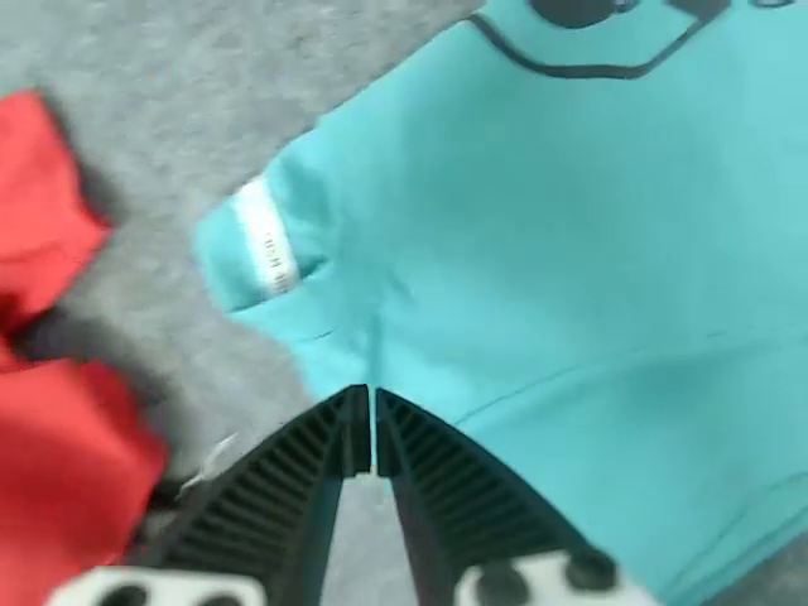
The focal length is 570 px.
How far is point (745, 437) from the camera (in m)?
0.190
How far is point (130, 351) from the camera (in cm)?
22.8
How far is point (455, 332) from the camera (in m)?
0.205
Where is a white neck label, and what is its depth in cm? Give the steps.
Position in the image: (265, 246)
Endpoints: (247, 241), (284, 229)
Size in the image = √((284 - 247)² + (241 - 229)²) = 39 px
Physical size ≈ 1.4 cm
Depth = focal length · physical size / size in the image = 570 · 1.4 / 39 = 20.5 cm
